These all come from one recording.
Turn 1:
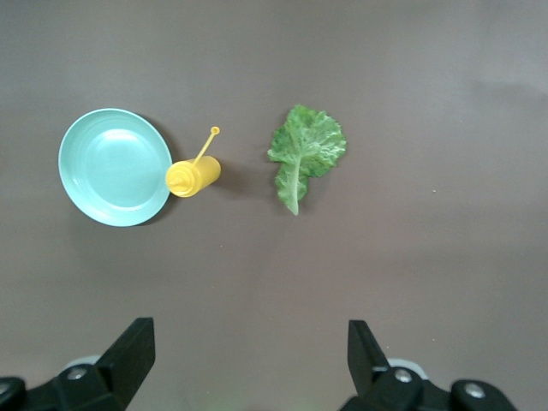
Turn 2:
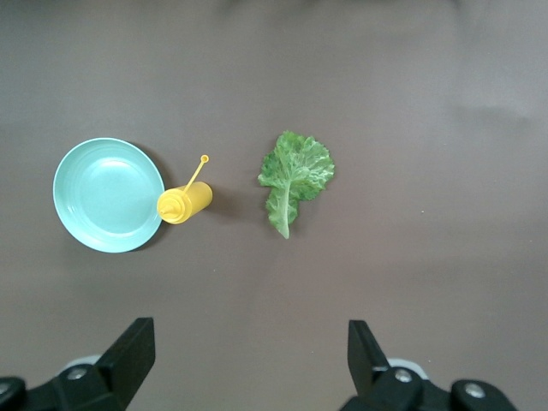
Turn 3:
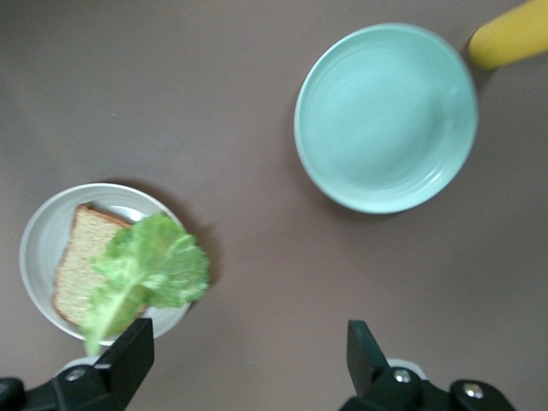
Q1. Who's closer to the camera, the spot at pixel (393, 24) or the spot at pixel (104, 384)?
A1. spot at pixel (104, 384)

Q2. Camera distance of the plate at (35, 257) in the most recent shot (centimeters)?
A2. 38.1

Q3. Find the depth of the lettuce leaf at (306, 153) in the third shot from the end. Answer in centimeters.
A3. 53.7

